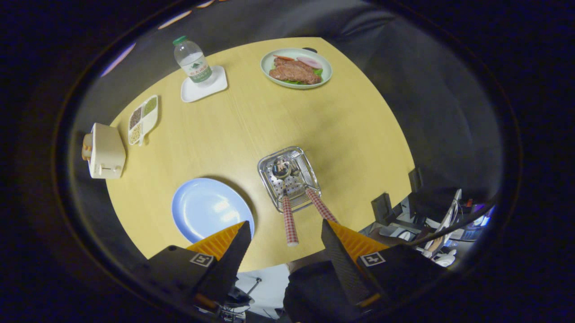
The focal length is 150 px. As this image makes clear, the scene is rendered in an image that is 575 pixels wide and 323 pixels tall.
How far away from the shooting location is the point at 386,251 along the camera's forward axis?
65mm

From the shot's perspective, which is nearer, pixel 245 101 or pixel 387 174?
pixel 245 101

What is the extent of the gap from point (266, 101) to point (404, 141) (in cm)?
45.6

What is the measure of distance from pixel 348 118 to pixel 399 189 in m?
0.291

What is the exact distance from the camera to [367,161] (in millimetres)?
348

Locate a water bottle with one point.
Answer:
(192, 61)

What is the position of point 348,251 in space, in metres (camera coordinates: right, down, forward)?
(0.041, 0.068, 0.081)

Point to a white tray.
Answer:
[191,93]

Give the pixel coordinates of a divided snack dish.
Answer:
(143,119)

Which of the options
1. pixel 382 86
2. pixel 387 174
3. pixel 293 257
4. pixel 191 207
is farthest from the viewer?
pixel 382 86

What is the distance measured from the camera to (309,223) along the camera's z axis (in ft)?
1.055

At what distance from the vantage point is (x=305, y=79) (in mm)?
309

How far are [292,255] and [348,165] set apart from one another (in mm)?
299

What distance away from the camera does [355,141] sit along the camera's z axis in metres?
0.347

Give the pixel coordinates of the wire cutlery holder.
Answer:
(265, 177)

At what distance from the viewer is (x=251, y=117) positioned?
0.321m

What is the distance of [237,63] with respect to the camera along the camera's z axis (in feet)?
1.042

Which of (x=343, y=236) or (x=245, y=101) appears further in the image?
(x=245, y=101)

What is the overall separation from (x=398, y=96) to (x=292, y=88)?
1.493 feet

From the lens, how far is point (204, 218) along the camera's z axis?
0.935 ft

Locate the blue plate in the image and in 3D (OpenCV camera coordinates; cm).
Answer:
(202, 203), at (-20.0, 9.5, 28.5)

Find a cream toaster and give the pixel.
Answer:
(107, 151)

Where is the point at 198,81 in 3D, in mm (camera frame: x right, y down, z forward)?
(-238, -256, 259)
